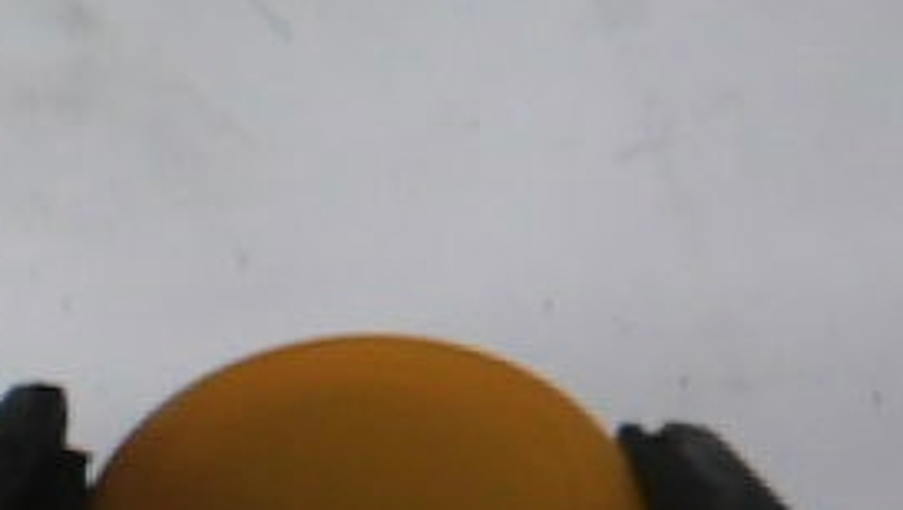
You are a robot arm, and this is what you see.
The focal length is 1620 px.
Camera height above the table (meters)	0.245
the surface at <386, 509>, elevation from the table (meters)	0.139
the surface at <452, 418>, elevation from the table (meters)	0.135
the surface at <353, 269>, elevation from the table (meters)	0.000
